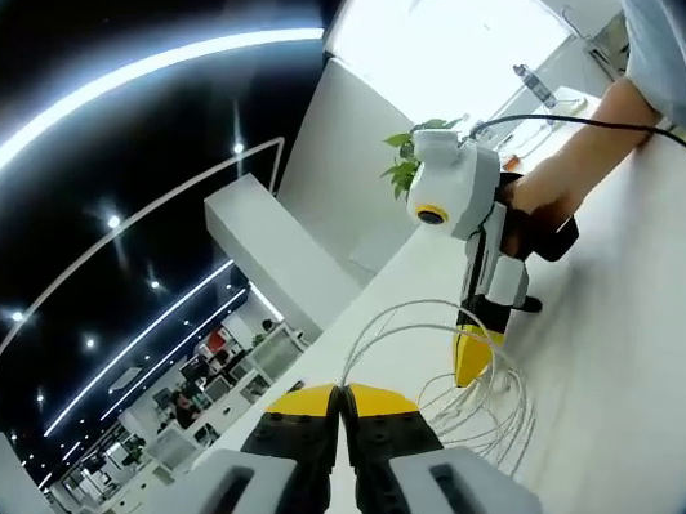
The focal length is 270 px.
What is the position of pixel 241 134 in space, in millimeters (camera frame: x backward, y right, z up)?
(-2745, -1151, 1408)

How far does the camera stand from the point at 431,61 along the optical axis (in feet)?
5.719

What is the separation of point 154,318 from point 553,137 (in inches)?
214.02

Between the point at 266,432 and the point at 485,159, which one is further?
the point at 485,159

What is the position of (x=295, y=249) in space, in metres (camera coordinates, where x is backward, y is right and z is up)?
(-3.099, -0.539, 0.088)

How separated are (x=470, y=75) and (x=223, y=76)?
83.51 inches

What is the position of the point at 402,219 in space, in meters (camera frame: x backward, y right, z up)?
(-2.942, 0.662, 0.412)

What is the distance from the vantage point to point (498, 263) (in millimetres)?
159

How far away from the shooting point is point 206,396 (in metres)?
3.454

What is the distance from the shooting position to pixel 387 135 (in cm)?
244.2

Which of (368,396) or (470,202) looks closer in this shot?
(368,396)

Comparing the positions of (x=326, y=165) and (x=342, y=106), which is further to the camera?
(x=326, y=165)

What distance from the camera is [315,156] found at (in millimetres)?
3204

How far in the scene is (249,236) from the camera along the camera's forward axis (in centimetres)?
294.4

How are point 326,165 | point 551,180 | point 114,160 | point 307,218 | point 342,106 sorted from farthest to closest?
point 307,218
point 326,165
point 342,106
point 114,160
point 551,180

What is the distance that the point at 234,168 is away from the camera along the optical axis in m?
3.133

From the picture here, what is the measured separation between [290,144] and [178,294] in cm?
320.1

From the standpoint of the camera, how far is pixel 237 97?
2243 millimetres

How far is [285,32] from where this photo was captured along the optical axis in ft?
5.277

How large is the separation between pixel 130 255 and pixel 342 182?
9.409 ft

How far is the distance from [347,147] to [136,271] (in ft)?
10.509

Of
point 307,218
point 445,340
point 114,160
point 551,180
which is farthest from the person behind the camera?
point 307,218

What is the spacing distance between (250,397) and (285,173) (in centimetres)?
298.7
